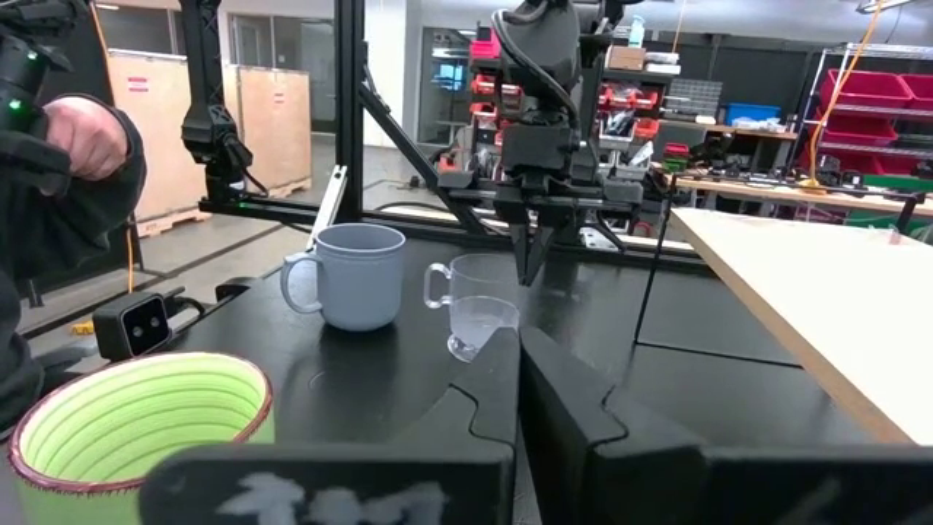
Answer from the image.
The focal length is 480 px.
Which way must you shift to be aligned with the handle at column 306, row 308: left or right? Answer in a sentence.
To reach the handle at column 306, row 308, the hand has to go left.

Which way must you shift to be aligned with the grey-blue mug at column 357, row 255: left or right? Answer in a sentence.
To reach the grey-blue mug at column 357, row 255, the hand has to go left.

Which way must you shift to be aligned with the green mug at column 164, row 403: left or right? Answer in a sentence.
To reach the green mug at column 164, row 403, the hand has to go left.

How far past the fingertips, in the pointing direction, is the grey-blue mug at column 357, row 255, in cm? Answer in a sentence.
The axial distance from the jaws to the grey-blue mug at column 357, row 255 is 31.1 centimeters.

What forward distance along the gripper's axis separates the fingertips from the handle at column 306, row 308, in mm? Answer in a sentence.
Moving straight along its axis, the tool tip reaches the level of the handle at column 306, row 308 after 324 millimeters.

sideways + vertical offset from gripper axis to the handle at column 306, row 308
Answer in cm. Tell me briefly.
Move 17.1 centimeters to the left and 14.8 centimeters down.

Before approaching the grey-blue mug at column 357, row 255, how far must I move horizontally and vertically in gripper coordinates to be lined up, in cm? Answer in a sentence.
Move the gripper 11.3 centimeters to the left and 8.9 centimeters down.

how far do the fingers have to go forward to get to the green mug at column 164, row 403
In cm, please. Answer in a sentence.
The remaining forward travel before the fingers are even with the green mug at column 164, row 403 is 8.9 centimeters.

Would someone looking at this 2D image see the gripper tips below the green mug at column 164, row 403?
No.

